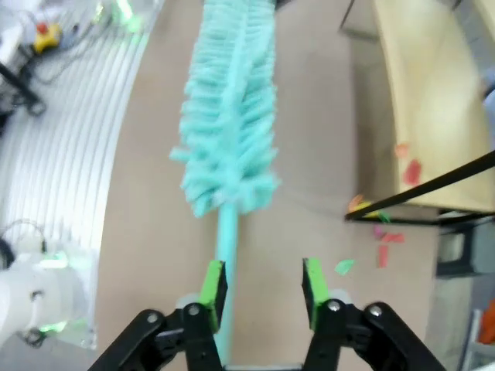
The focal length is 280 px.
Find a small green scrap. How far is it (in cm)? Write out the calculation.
Position in the image: (344, 266)
Edges: (337, 273), (351, 259)
Apparent size = sqrt((351 - 337)^2 + (273 - 259)^2) = 20 px
Real size: about 3.0 cm
Depth = focal length * real size / apparent size = 280 * 3.0 / 20 = 42.0 cm
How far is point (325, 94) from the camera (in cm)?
45.3
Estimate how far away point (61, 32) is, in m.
0.629
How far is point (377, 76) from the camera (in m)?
0.450
